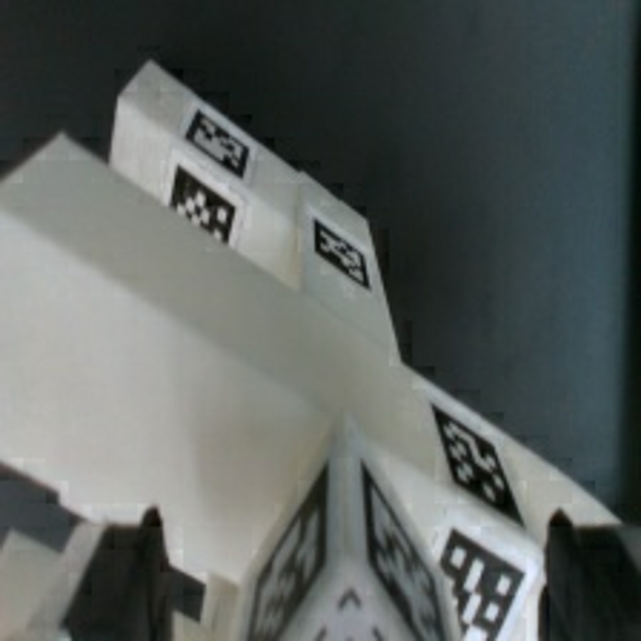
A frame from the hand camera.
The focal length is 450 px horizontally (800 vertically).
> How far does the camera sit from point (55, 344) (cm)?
8.9 cm
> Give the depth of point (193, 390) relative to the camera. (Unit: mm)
93 mm
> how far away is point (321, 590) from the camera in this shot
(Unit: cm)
6.2 cm
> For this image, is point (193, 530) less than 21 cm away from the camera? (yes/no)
Yes
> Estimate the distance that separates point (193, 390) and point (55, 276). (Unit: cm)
2.8 cm
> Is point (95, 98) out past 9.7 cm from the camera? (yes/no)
Yes
